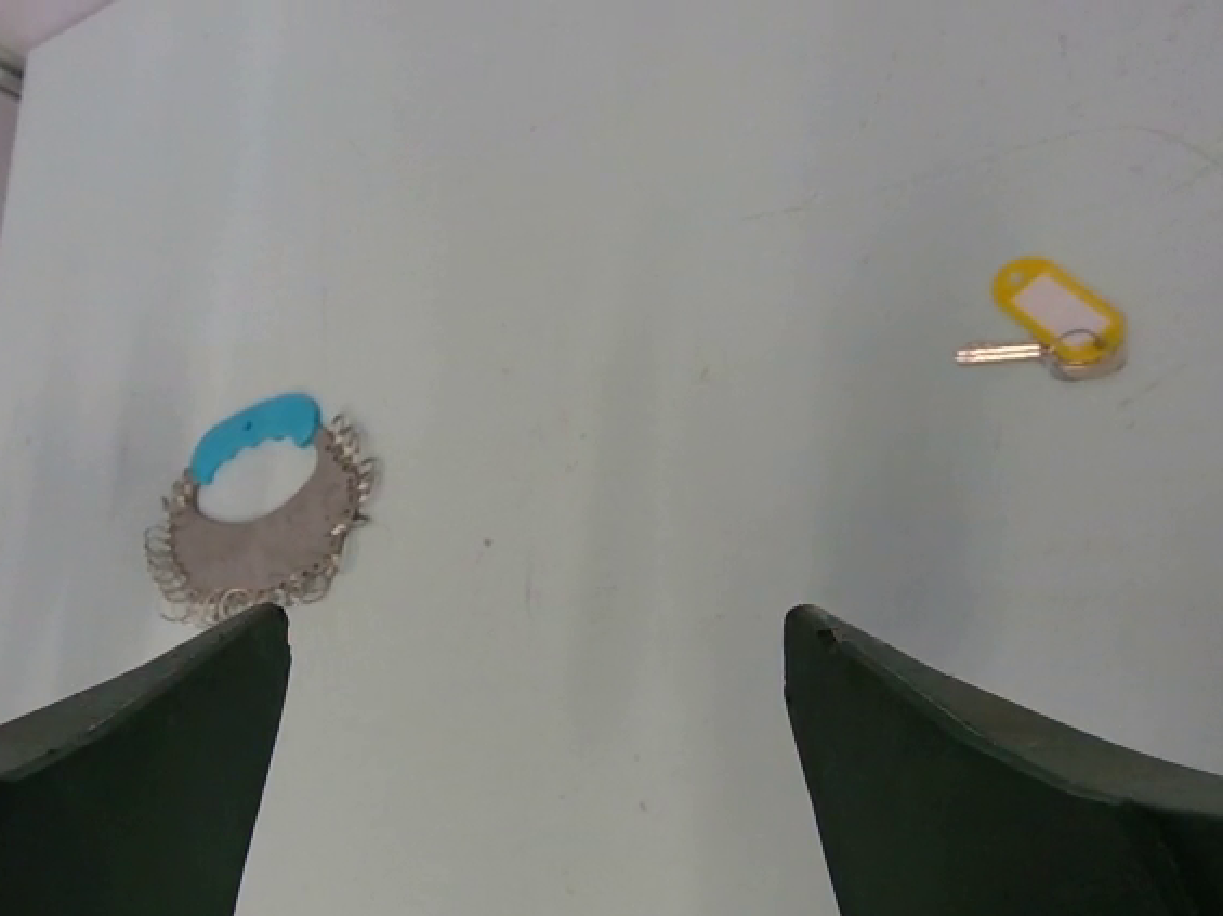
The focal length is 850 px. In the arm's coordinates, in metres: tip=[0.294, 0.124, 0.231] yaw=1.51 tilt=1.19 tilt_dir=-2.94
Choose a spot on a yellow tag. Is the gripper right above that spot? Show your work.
Yellow tag: pixel (1046, 302)
Going straight down, the gripper lands at: (849, 668)
Error right in the image ≈ 0.082 m
Error up in the image ≈ 0.127 m
Image right, in the arm's axes = (cos(yaw), sin(yaw)) = (cos(1.51), sin(1.51)) = (0.061, 0.998)
Image up, in the arm's axes = (-sin(yaw), cos(yaw)) = (-0.998, 0.061)
Move = error right * image right + error up * image up = 0.082 * (0.061, 0.998) + 0.127 * (-0.998, 0.061) = (-0.122, 0.090) m
New position = tip + move = (0.294, 0.124) + (-0.122, 0.090) = (0.172, 0.214) m
Distance to move = sqrt((-0.122)^2 + 0.090^2) = 0.152 m
Lined up (within 0.02 m)? 0.152 >= 0.02, so no
